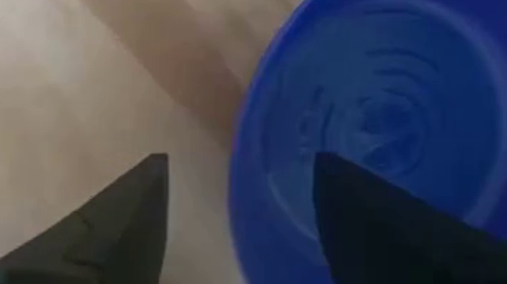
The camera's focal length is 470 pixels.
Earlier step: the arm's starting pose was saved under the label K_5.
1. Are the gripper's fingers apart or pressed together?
The fingers are apart.
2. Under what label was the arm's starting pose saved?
K_5
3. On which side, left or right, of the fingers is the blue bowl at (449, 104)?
right
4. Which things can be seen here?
A blue bowl-like container, a wooden surface and two dark gripper fingers.
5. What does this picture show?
A close, slightly blurry view of a round blue container on a light wooden surface, with two dark gripper fingers in front of it.
